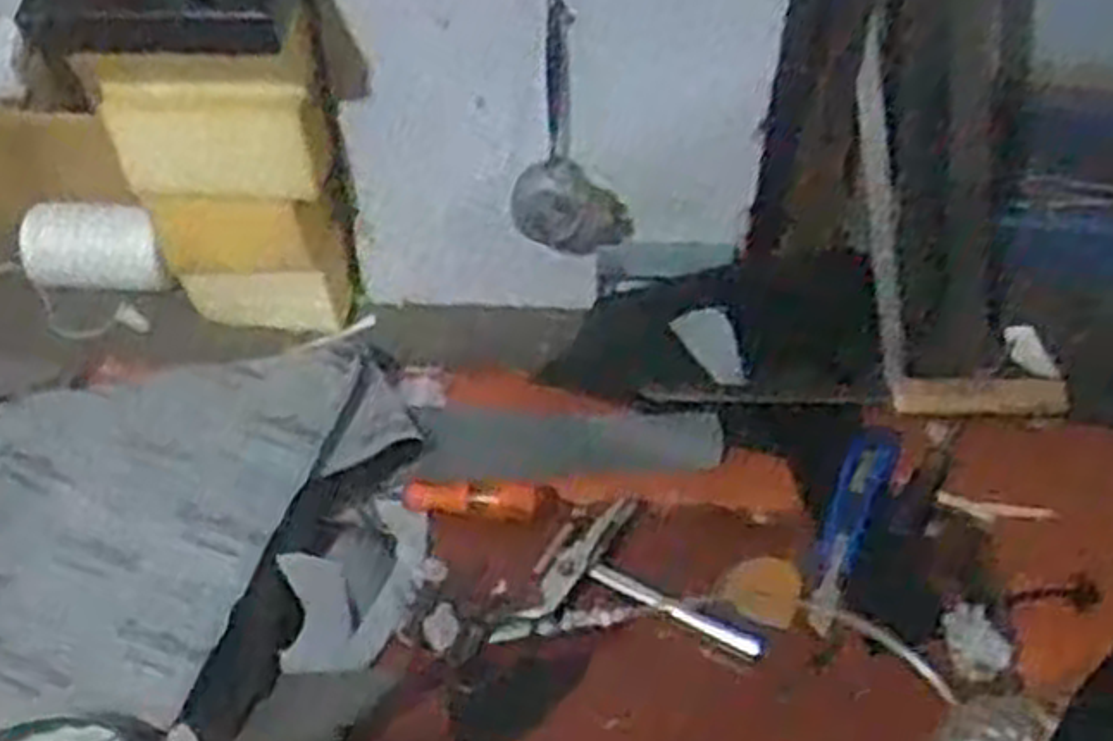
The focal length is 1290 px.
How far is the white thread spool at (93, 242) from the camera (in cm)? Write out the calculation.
Opposite edges: (16, 252), (163, 260)
Physical size ≈ 12.6 cm
Size in the image = √((163 − 16)² + (260 − 252)²) = 147 px
Distance from the camera = focal length × physical size ÷ size in the image = 1290 × 12.6 ÷ 147 = 110.6 cm
